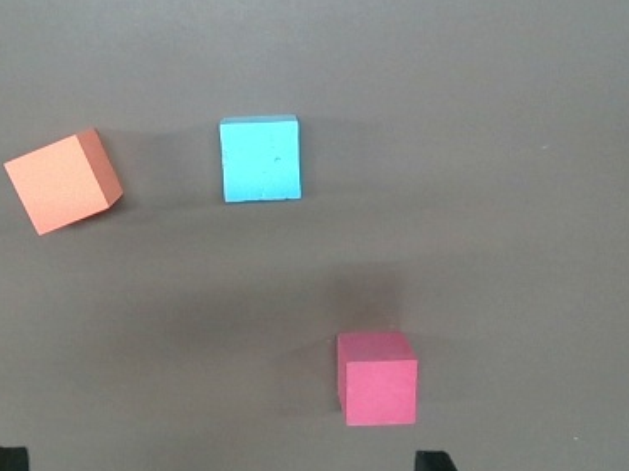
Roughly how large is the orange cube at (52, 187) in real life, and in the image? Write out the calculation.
Actual span ≈ 7.2 cm
Edges: (22, 200), (109, 164)
Span in the image = sqrt((109 - 22)^2 + (200 - 164)^2) = 94 px
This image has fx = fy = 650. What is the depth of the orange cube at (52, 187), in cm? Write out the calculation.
Distance = focal length * actual span / span in the image = 650 * 7.2 / 94 = 49.8 cm
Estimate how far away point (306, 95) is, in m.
0.54
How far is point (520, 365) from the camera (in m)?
0.60
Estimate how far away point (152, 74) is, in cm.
53.1
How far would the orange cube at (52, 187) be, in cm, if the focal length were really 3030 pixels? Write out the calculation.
Distance = focal length * actual span / span in the image = 3030 * 7.2 / 94 = 232.1 cm
